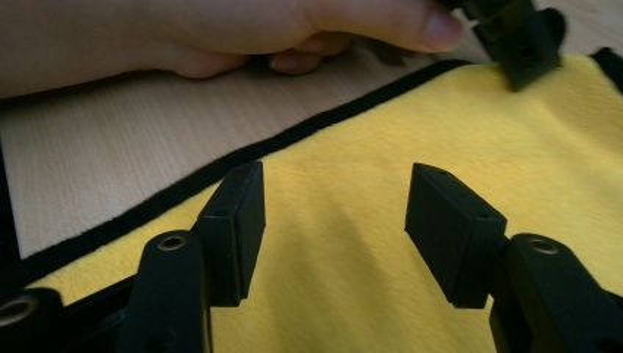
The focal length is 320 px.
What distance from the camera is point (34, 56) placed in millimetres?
126

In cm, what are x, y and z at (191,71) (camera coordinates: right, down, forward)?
(-5.9, -5.2, 15.7)

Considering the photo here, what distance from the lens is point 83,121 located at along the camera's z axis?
151 mm

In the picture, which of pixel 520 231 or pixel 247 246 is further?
pixel 520 231

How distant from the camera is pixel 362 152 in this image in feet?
0.49

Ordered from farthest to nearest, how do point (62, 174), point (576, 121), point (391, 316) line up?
point (576, 121), point (62, 174), point (391, 316)

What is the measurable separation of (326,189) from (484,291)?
0.251 ft

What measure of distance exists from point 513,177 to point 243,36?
0.14 metres

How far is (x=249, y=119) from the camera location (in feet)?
0.52

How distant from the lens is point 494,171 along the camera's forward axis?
0.15m

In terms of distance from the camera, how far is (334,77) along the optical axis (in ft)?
0.58

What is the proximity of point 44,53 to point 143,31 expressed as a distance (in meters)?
0.04

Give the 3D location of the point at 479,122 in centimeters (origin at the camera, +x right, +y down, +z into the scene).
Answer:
(8.6, -2.7, 16.3)

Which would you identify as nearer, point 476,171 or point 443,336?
point 443,336

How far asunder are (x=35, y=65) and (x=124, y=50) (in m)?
0.03

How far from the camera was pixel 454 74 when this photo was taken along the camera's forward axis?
0.567 ft

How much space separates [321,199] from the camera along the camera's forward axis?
13.7 cm

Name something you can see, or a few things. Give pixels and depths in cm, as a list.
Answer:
- yellow cloth (368,147): 15.2 cm
